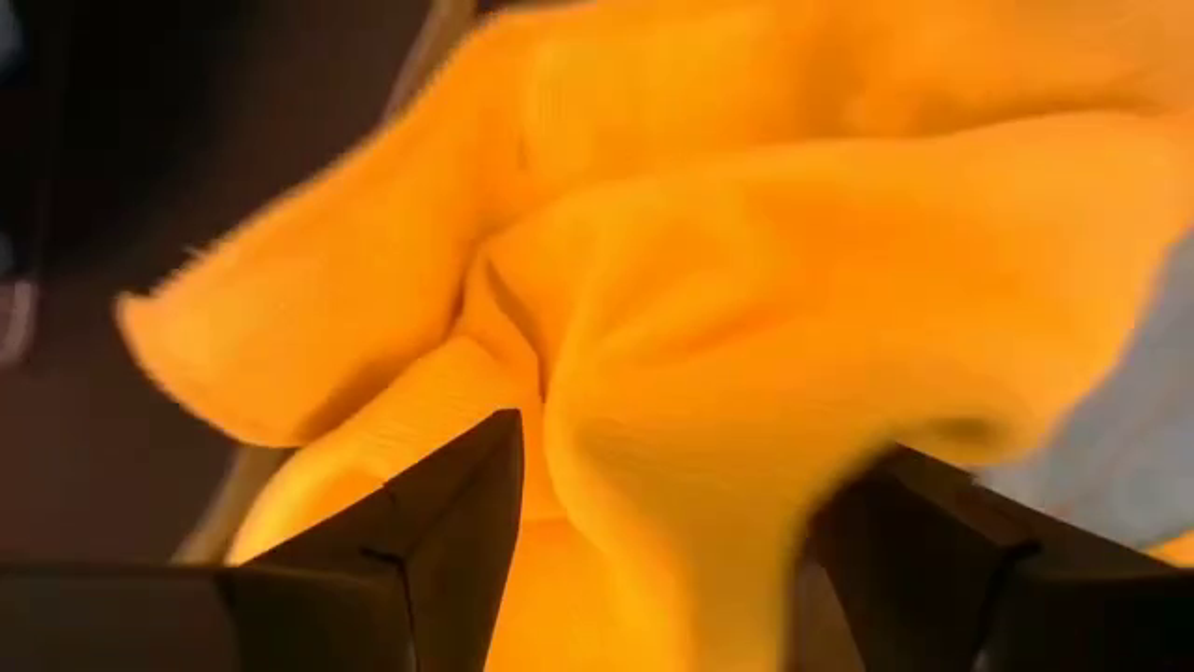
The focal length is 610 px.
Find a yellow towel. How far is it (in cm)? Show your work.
Position in the image: (747, 299)
Opposite edges: (125, 336), (1129, 336)
Size in the image = 1129 - 125 = 1004 px
Actual size: about 16.9 cm
Distance from the camera = focal length * actual size / size in the image = 610 * 16.9 / 1004 = 10.3 cm
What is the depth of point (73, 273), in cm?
20.2
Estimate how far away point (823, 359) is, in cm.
9.4
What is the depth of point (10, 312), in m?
0.201
